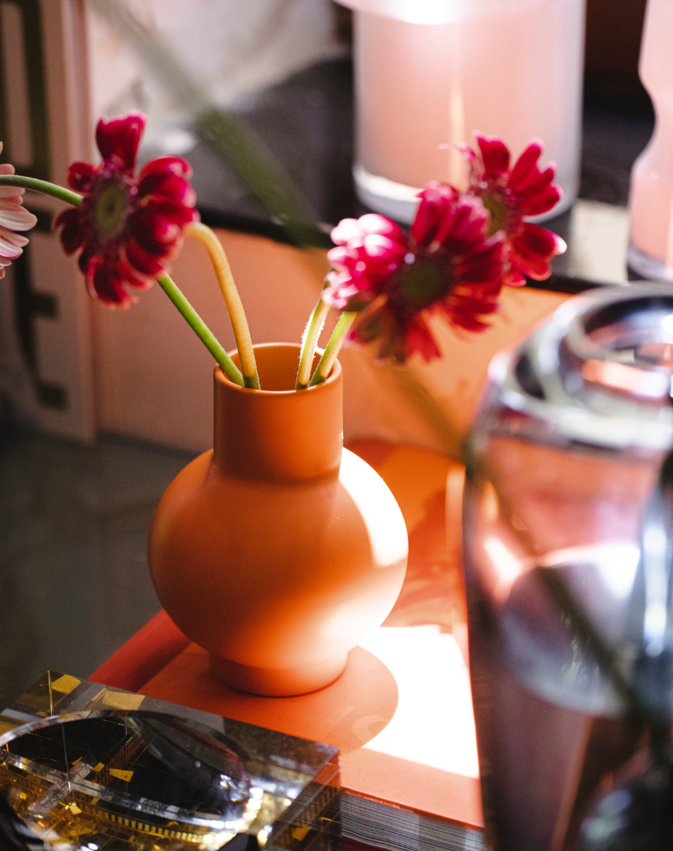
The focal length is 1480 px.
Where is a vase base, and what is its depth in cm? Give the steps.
Pixel: (278, 676)
Endpoints: (217, 676), (342, 671)
Size in the image = √((342 − 217)² + (676 − 671)²) = 125 px
True size ≈ 6.6 cm
Distance from the camera = focal length × true size ÷ size in the image = 1480 × 6.6 ÷ 125 = 78.1 cm
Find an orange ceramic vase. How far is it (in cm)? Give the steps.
Pixel: (279, 537)
Endpoints: (276, 693), (279, 343)
Size in the image = √((279 − 276)² + (693 − 343)²) = 350 px
True size ≈ 16.9 cm
Distance from the camera = focal length × true size ÷ size in the image = 1480 × 16.9 ÷ 350 = 71.5 cm
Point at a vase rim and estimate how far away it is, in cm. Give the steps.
Pixel: (275, 392)
Endpoints: (214, 370), (340, 374)
Size in the image = √((340 − 214)² + (374 − 370)²) = 126 px
True size ≈ 6.1 cm
Distance from the camera = focal length × true size ÷ size in the image = 1480 × 6.1 ÷ 126 = 71.7 cm
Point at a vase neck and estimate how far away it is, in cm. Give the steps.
Pixel: (278, 421)
Endpoints: (215, 430), (342, 414)
Size in the image = √((342 − 215)² + (430 − 414)²) = 128 px
True size ≈ 6.2 cm
Distance from the camera = focal length × true size ÷ size in the image = 1480 × 6.2 ÷ 128 = 71.7 cm
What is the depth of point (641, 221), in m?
1.015
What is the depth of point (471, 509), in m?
0.489
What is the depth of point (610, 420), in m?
0.450
